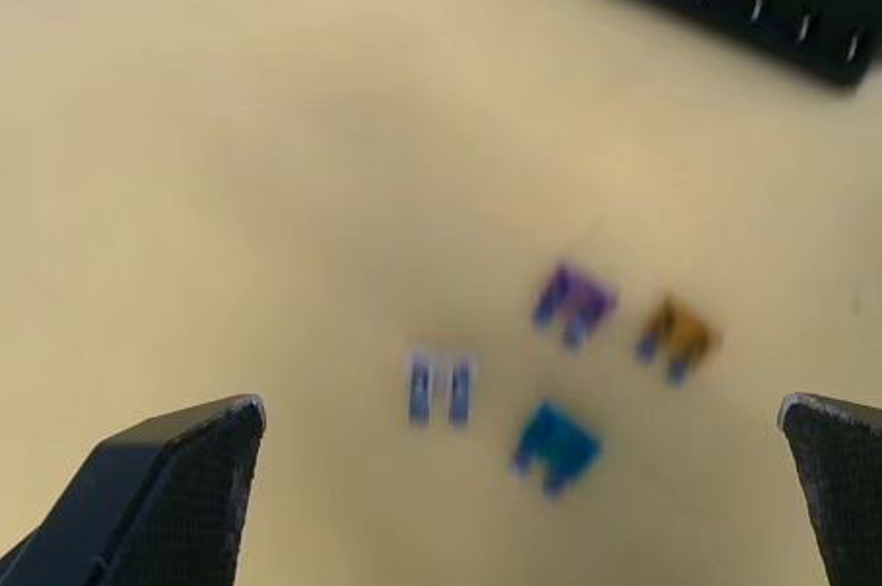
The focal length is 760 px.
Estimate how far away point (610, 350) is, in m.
0.20
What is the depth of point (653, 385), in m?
0.20
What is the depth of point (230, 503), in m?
0.09
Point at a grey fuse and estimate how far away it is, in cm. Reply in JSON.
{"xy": [438, 389], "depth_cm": 19.7}
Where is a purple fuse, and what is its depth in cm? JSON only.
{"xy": [574, 299], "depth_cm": 20.4}
